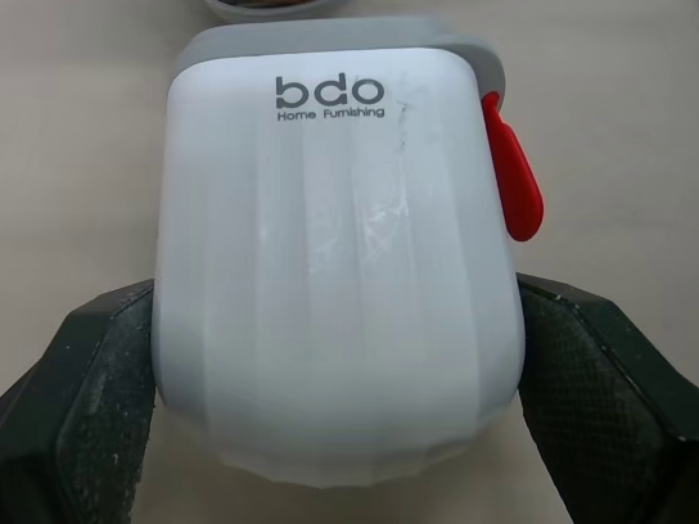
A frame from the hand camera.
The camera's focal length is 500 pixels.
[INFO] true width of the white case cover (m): 0.06
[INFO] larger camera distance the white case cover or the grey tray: grey tray
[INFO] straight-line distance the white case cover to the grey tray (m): 0.12
